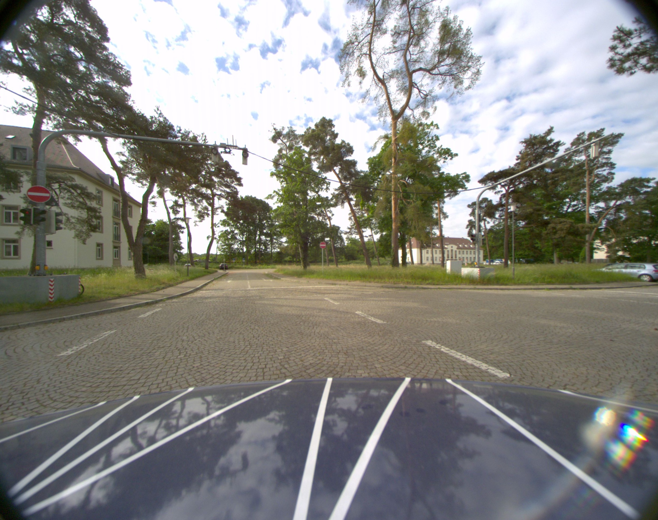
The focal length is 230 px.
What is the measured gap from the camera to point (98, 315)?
759 centimetres

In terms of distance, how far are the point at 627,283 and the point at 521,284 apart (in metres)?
8.57

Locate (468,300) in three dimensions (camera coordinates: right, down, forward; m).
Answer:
(6.10, 1.68, 10.21)

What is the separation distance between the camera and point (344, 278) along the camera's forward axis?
1973 centimetres

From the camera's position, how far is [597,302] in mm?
9521

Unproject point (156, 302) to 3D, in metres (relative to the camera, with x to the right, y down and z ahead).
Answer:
(-7.44, 1.72, 9.90)

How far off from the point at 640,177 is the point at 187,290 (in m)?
80.0

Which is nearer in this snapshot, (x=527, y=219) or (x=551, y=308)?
(x=551, y=308)

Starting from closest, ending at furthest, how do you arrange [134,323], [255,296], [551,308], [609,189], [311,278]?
[134,323], [551,308], [255,296], [311,278], [609,189]

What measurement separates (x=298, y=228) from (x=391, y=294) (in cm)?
1441

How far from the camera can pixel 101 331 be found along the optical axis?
5.77 metres

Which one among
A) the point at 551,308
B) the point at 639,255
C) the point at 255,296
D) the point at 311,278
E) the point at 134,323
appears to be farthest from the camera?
the point at 639,255

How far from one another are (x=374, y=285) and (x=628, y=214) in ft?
224

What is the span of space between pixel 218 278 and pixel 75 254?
56.1 ft

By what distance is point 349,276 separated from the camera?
1872 centimetres

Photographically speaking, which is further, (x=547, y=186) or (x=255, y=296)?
(x=547, y=186)

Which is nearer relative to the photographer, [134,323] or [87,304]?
[134,323]

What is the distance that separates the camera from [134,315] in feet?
25.6

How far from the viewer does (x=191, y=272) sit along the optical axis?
22759mm

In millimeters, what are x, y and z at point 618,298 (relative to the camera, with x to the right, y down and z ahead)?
(13138, 1623, 10555)

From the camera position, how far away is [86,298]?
9.73m

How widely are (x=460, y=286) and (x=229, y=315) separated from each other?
1410 centimetres

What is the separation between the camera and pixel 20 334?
5940 mm
